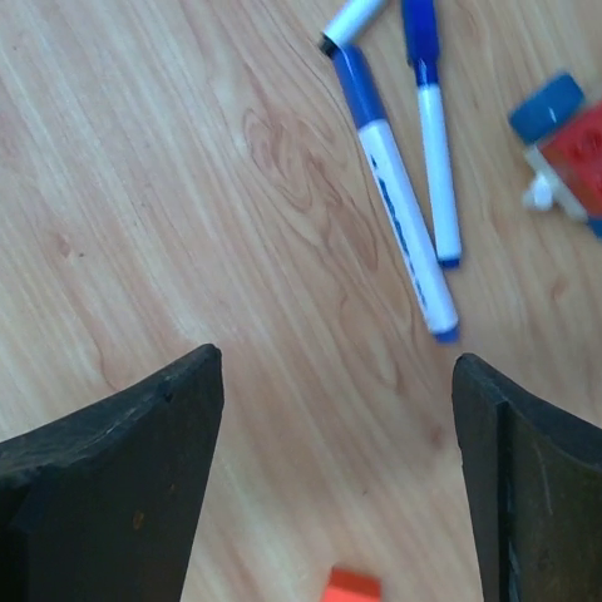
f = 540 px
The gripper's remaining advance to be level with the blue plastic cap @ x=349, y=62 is 11.9 cm.
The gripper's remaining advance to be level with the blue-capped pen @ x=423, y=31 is 12.2 cm.
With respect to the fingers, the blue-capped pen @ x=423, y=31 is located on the right.
